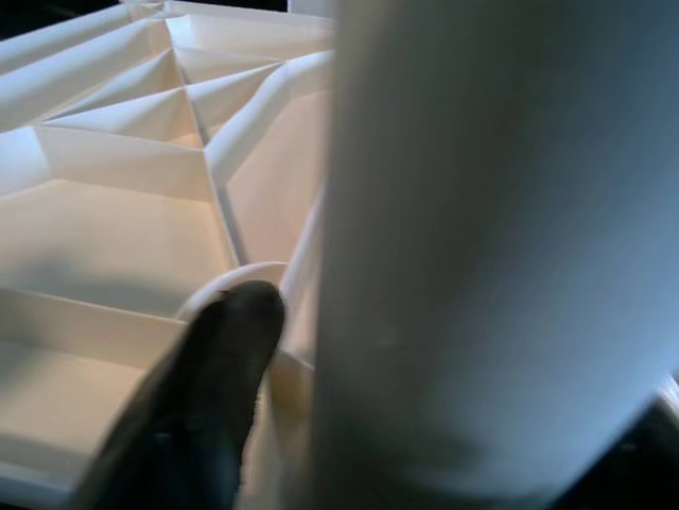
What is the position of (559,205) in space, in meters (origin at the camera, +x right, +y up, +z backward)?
(0.031, 0.006, -0.060)

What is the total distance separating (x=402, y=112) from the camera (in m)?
0.07

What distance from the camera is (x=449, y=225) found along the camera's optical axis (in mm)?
65

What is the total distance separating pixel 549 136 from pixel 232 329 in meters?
0.06

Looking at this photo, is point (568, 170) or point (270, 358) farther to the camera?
point (270, 358)

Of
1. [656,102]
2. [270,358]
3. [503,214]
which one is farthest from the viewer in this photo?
[270,358]

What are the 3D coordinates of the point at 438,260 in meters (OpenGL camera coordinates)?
(0.015, -0.002, -0.067)

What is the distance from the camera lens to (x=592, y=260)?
0.235 feet

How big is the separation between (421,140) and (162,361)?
0.06 metres

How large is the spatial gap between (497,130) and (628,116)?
17 millimetres

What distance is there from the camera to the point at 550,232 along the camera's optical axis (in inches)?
2.47

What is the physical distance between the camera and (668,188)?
0.163 ft

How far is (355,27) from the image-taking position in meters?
0.07

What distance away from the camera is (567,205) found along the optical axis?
60 mm

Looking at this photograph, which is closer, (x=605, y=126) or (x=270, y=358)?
(x=605, y=126)

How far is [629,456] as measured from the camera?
6.1 cm

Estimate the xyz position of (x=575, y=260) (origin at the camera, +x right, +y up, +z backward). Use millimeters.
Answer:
(40, -2, -71)

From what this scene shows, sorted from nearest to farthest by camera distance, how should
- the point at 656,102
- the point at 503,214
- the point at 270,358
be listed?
the point at 656,102 → the point at 503,214 → the point at 270,358

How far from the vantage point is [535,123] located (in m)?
0.06

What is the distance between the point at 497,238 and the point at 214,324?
0.05m
